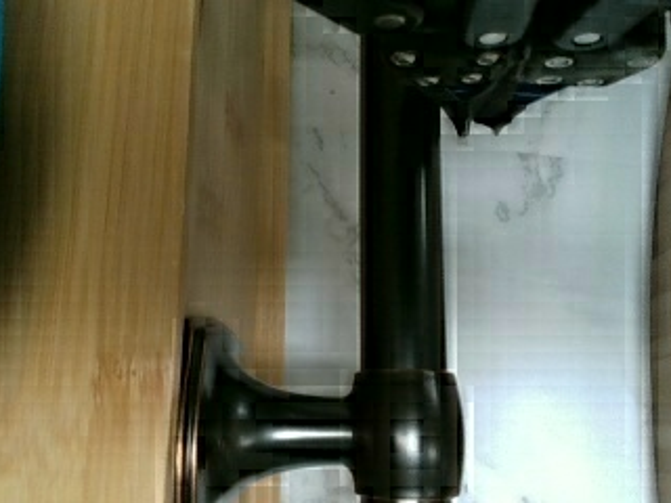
How far does the camera sit from point <30, 283>? Reply in plain English.
It's 11.4 centimetres away.

In the actual world, point <546, 436> is how far from point <328, 357>? Reply in plain English.
Around 7.3 centimetres, point to point.

Is point <644, 418> less than 10 centimetres out from the lens?
No.

Depth order question: does point <328, 357> come after point <17, 263> going away from the camera?
Yes.

I want to know how far point <30, 283> is from point <137, 390>. Reply in plain English.
I'd say 2.7 centimetres.

Point <137, 390> — depth? Reply in plain English.
10.9 centimetres from the camera.

